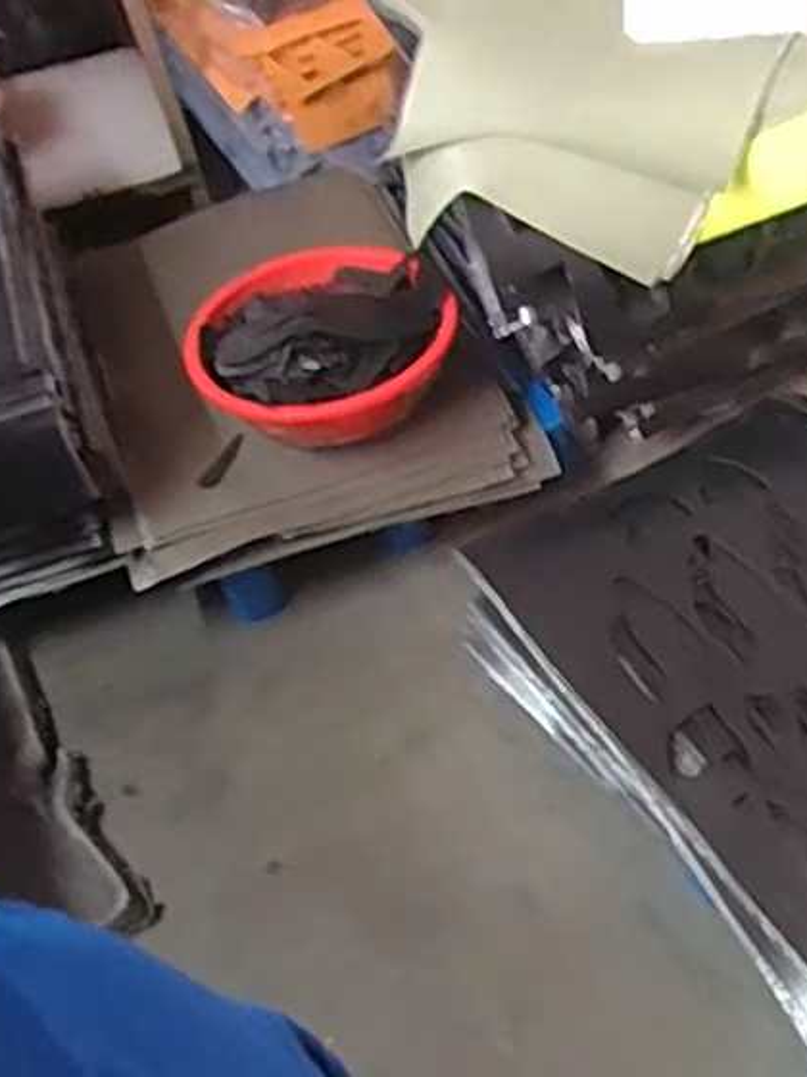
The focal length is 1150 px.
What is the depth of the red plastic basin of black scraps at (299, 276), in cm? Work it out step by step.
Edges: (181, 340), (456, 340)
Actual span ≈ 44.3 cm
Span in the image = 456 − 181 = 275 px
Depth = focal length × actual span / span in the image = 1150 × 44.3 / 275 = 185.3 cm
